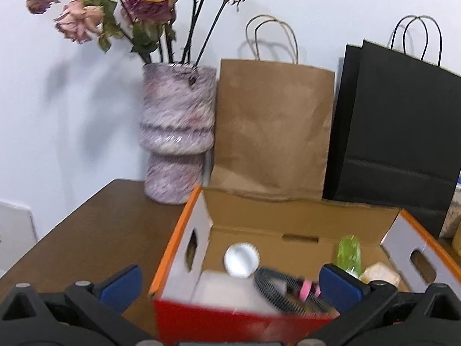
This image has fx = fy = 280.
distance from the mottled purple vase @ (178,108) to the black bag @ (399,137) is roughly 0.36 m
